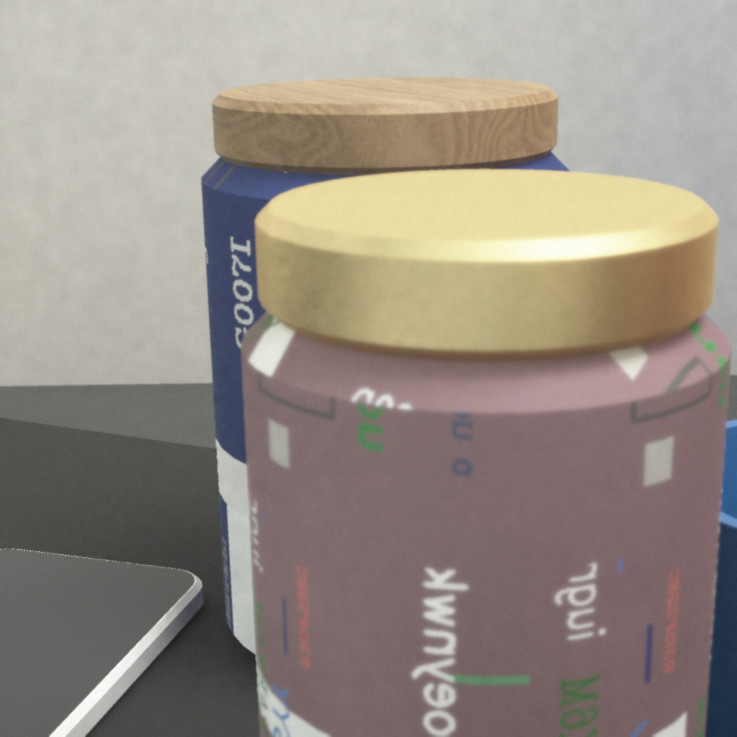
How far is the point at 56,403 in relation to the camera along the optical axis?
325.2 cm

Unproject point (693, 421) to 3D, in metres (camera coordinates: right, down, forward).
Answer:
(0.042, 0.007, 0.162)

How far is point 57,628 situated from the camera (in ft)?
1.057

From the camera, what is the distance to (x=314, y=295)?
0.160 meters

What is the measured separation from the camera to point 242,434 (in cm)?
29.6

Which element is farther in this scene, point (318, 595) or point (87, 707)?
point (87, 707)

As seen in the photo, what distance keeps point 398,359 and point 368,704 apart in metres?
0.047

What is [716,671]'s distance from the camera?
23.0cm

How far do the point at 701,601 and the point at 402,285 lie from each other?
0.211 feet

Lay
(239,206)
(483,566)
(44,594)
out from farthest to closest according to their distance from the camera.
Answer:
(44,594), (239,206), (483,566)

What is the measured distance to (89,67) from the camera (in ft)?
10.357

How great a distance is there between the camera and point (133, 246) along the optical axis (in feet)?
10.792

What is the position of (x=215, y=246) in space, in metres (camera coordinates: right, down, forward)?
(-0.035, -0.028, 0.291)

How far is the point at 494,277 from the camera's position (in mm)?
149

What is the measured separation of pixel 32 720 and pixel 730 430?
0.544 ft

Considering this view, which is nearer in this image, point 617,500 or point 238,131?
point 617,500

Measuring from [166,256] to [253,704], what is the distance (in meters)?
3.060
